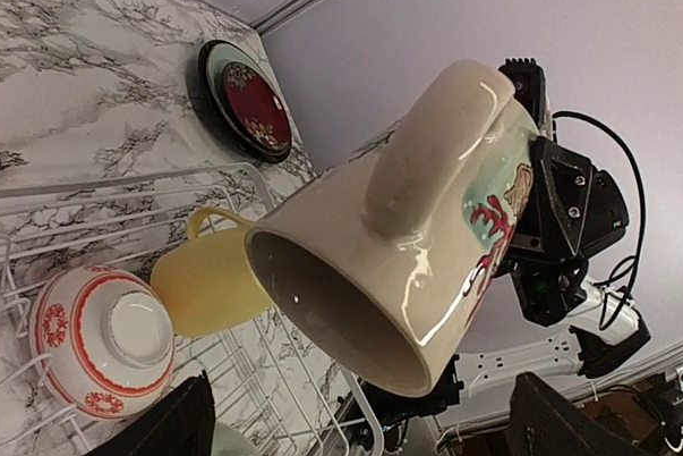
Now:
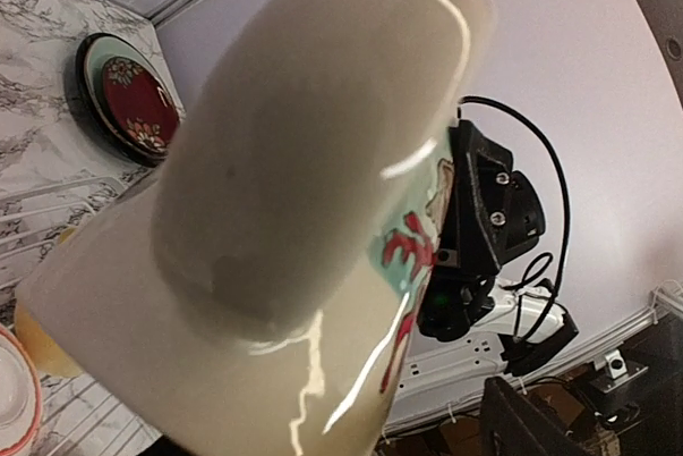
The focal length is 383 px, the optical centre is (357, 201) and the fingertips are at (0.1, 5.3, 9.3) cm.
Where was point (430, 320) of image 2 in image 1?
[532, 304]
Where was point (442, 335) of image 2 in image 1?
[541, 318]
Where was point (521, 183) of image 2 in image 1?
[606, 181]
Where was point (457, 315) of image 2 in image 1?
[555, 300]
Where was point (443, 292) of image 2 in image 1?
[544, 279]
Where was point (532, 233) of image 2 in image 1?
[617, 224]
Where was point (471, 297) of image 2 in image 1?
[568, 283]
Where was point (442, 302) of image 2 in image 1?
[542, 288]
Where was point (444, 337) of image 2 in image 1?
[543, 320]
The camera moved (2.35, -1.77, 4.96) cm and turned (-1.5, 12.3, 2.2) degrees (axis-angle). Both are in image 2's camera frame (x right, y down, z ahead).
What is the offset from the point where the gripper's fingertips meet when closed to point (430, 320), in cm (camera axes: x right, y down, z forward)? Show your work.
In image 1: (532, 304)
Lens distortion: too large to triangulate
Depth ~ 30.2 cm
Right of the camera ~ 6.1 cm
Down from the camera ~ 9.8 cm
Offset = (right, down, depth) - fingertips = (6.1, 9.8, 30.2) - (0.1, 5.3, 9.3) = (6.0, 4.5, 20.9) cm
If I closed now, would that point be between the fingertips? no
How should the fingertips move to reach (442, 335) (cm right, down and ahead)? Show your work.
In image 1: (541, 318)
Lens distortion: too large to triangulate
Depth ~ 30.5 cm
Right of the camera ~ 7.2 cm
Down from the camera ~ 11.3 cm
Offset = (right, down, depth) - fingertips = (7.2, 11.3, 30.5) - (0.1, 5.3, 9.3) = (7.1, 6.0, 21.2) cm
If I closed now, would that point be between the fingertips? no
